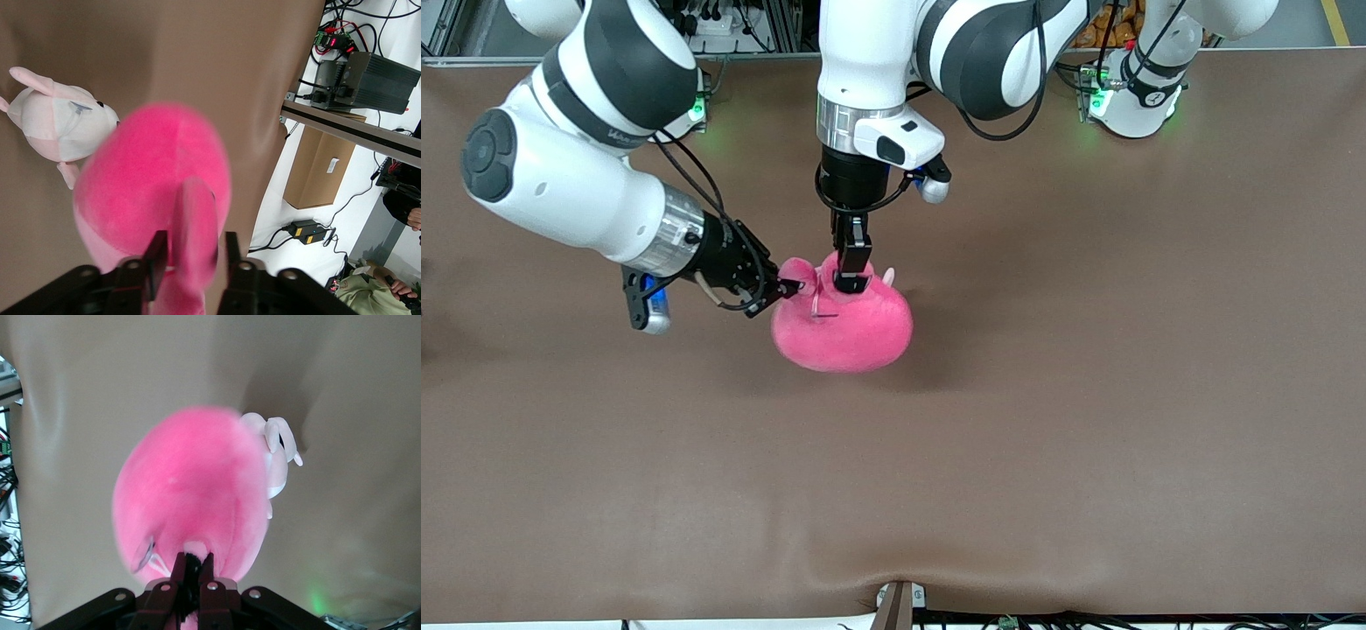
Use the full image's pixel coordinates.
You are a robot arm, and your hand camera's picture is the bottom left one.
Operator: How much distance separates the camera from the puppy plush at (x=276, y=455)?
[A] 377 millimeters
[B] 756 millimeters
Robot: [A] 377 millimeters
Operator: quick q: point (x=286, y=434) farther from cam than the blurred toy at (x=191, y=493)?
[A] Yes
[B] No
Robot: [A] Yes
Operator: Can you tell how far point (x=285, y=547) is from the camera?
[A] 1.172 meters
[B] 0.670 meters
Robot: [B] 0.670 meters
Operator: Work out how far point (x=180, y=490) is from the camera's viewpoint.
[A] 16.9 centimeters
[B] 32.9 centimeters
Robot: [A] 16.9 centimeters
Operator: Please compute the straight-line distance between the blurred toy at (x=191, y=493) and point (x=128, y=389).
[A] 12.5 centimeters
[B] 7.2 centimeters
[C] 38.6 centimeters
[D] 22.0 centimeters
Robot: [C] 38.6 centimeters
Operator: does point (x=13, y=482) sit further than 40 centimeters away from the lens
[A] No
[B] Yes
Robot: [B] Yes
